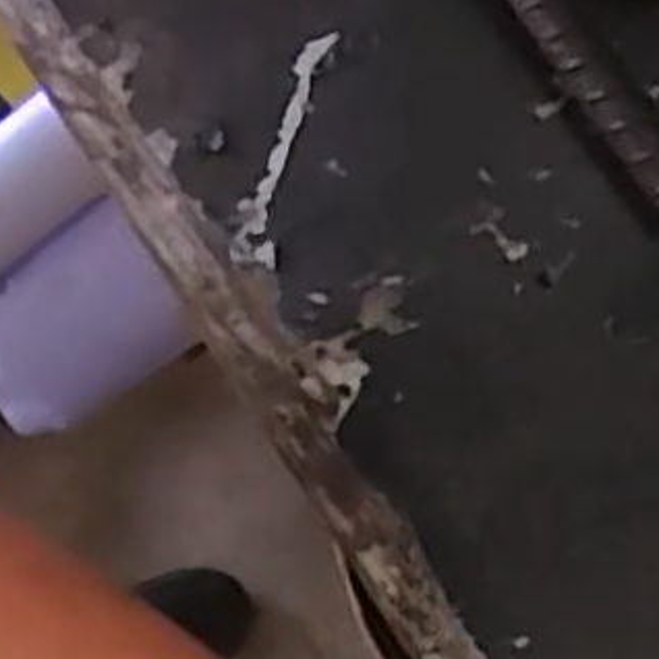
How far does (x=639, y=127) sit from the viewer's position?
14.15 inches

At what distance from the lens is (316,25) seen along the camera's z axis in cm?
38.9

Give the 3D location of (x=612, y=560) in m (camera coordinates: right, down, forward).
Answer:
(0.074, 0.060, 0.356)

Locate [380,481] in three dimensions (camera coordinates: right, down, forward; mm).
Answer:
(13, 40, 362)

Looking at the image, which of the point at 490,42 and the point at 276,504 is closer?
the point at 490,42

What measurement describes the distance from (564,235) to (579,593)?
3.78 inches

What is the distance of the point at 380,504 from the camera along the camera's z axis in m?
0.360

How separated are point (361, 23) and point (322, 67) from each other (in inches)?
0.64

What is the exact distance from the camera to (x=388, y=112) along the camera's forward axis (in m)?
0.382

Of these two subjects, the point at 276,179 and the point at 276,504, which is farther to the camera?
the point at 276,504

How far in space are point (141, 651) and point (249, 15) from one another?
0.634 ft

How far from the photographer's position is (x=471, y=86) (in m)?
0.381

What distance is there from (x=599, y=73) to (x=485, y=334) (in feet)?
0.255

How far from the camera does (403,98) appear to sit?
382mm

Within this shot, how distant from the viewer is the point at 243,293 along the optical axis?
1.234ft

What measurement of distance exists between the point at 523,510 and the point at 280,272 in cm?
9.2

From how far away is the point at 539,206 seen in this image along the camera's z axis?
1.225ft

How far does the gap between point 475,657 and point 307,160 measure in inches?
5.58

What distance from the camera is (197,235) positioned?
1.247 feet

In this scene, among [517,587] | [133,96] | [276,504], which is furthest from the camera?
[276,504]

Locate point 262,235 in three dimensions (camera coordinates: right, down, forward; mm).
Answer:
(-18, -26, 381)

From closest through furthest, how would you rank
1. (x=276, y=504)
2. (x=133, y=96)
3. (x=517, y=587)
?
(x=517, y=587)
(x=133, y=96)
(x=276, y=504)

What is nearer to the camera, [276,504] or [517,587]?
[517,587]
